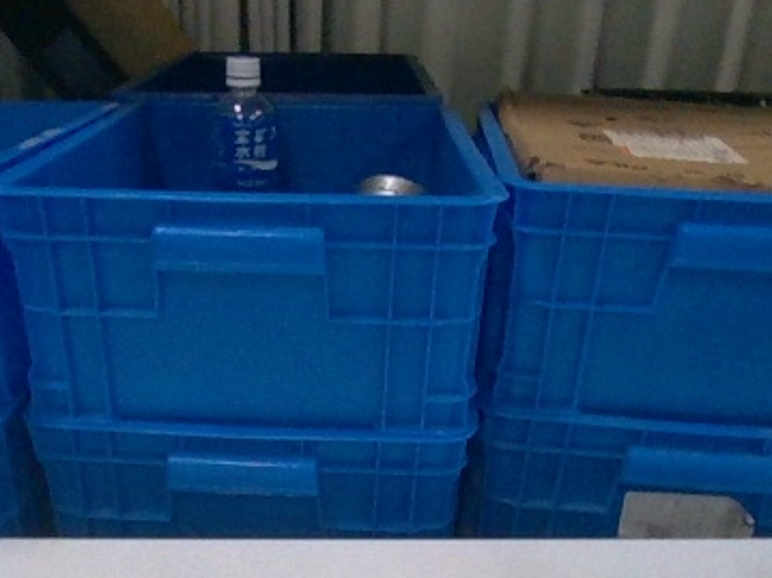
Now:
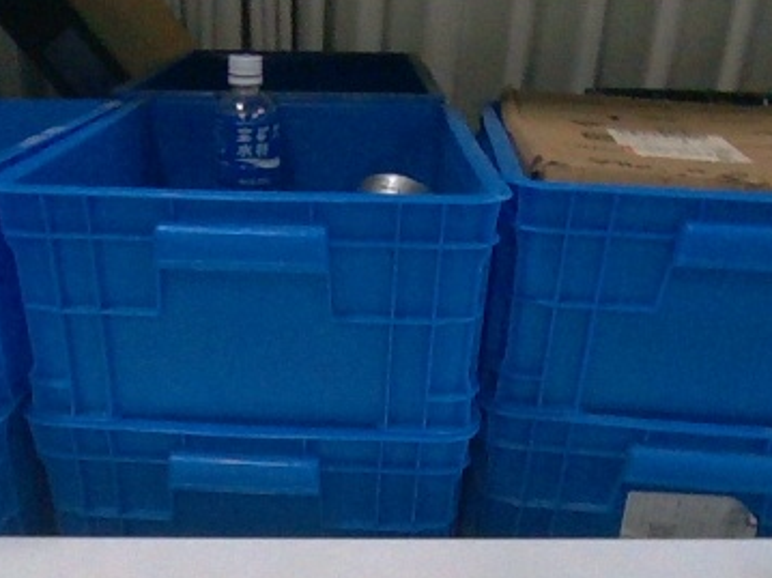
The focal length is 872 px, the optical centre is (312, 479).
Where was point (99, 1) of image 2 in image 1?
[97, 3]
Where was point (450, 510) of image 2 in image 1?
[448, 511]
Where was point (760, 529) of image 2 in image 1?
[757, 529]
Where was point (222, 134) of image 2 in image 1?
[220, 136]
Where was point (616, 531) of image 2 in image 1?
[614, 531]
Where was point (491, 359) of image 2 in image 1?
[489, 360]
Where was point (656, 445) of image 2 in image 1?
[654, 446]
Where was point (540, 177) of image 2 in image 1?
[537, 178]
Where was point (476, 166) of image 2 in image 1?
[473, 167]
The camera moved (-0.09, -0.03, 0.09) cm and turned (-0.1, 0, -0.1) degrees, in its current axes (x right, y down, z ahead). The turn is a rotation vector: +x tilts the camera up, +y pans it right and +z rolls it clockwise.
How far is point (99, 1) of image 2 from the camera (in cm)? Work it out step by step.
Match in image 1: (97, 3)
Lens distortion: small
Corrected for the turn = (97, 3) rotated by (0.1, 0, 0.1) degrees = (98, 1)
Shift in x = 98 - 99 = -1 px, too small to triangulate
Depth ~ 131.1 cm
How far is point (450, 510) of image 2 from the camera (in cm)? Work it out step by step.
Match in image 1: (448, 511)
Lens distortion: small
Corrected for the turn = (448, 511) rotated by (0.1, 0, 0.1) degrees = (448, 510)
Shift in x = 448 - 450 = -2 px, too small to triangulate
Depth ~ 62.5 cm
